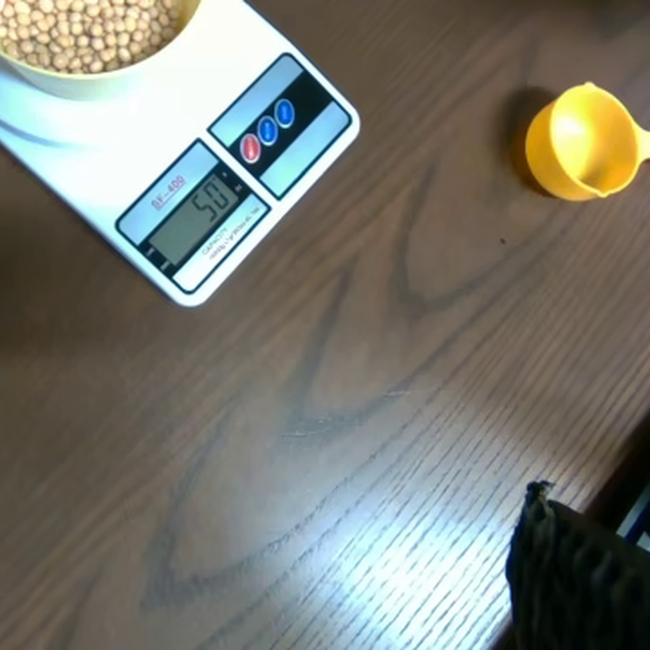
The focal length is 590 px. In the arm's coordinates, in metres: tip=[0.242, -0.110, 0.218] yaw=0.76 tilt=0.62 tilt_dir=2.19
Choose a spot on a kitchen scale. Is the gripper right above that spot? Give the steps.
Kitchen scale: at (179, 161)
Where the gripper would land: (199, 454)
Gap right in the image: about -0.015 m
Gap up in the image: about 0.155 m
Image right, in the arm's axes = (cos(yaw), sin(yaw)) = (cos(0.76), sin(0.76)) = (0.725, 0.689)
Image up, in the arm's axes = (-sin(yaw), cos(yaw)) = (-0.689, 0.725)
Move = gap right * image right + gap up * image up = -0.015 * (0.725, 0.689) + 0.155 * (-0.689, 0.725) = (-0.118, 0.102) m
Goal = tip + move = (0.242, -0.110) + (-0.118, 0.102) = (0.124, -0.008) m
Length of the move = sqrt((-0.118)^2 + 0.102^2) = 0.156 m
Lined up (within 0.02 m)? 0.156 >= 0.02, so no
